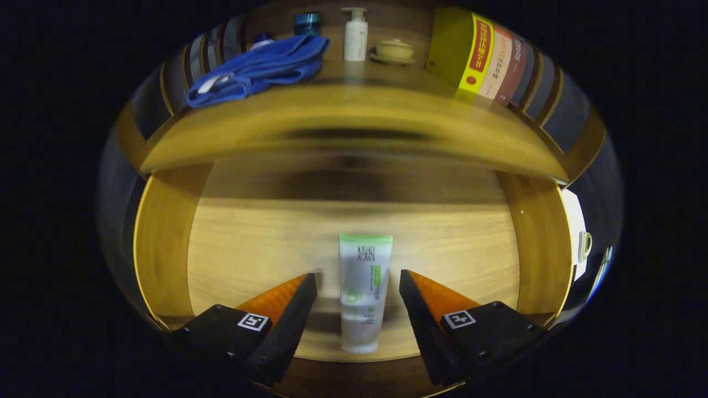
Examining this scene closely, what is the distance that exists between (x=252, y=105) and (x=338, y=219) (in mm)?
168

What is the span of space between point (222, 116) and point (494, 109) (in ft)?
1.11

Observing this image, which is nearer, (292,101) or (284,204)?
(292,101)

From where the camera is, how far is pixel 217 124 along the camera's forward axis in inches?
4.50

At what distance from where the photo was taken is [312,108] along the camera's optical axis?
0.12 m

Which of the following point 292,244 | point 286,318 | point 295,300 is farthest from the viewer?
point 292,244

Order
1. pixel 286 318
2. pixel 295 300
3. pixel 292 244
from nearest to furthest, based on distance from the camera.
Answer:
pixel 286 318
pixel 295 300
pixel 292 244

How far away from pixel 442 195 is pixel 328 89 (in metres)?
0.19

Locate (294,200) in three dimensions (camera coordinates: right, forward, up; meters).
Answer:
(-0.074, 0.201, 0.008)

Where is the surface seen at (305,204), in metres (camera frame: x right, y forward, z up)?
(-0.060, 0.200, 0.003)

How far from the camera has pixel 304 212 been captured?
19.7 centimetres

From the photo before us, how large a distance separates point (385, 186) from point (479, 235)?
0.15 metres

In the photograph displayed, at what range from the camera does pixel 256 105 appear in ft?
0.41

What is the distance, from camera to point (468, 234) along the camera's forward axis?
19.6 centimetres

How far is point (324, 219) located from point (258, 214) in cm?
8.3

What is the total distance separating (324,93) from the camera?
5.34 inches

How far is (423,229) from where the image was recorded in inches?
7.73

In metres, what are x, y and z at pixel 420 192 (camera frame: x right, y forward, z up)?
(0.075, 0.212, 0.019)

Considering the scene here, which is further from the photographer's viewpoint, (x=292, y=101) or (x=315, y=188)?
(x=315, y=188)

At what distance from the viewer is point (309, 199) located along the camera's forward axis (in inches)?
7.94

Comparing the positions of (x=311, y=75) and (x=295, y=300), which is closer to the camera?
(x=295, y=300)

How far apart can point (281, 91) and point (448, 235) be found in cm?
26.4

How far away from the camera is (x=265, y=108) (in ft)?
0.40
